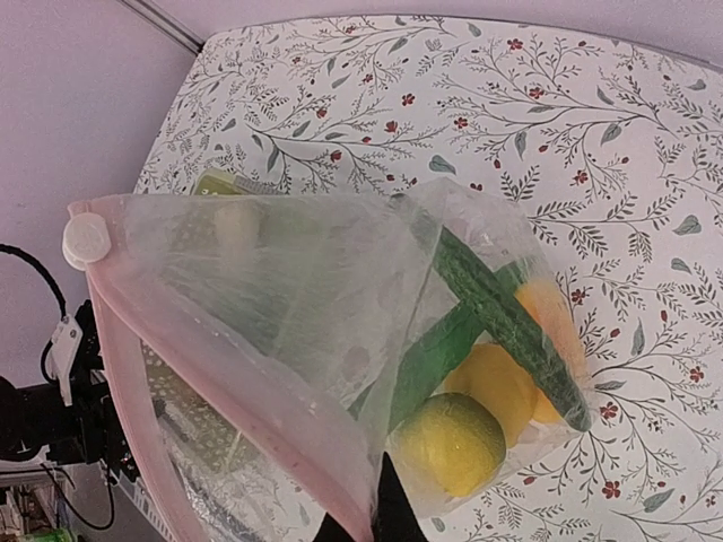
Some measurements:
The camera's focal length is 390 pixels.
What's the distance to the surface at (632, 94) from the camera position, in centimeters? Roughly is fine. 30 cm
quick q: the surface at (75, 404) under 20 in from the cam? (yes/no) yes
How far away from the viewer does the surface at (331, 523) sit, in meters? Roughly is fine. 0.06 m
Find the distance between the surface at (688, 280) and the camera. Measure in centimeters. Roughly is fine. 26 cm
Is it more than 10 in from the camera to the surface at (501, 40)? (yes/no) yes
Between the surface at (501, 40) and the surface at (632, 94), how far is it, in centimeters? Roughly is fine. 16 cm
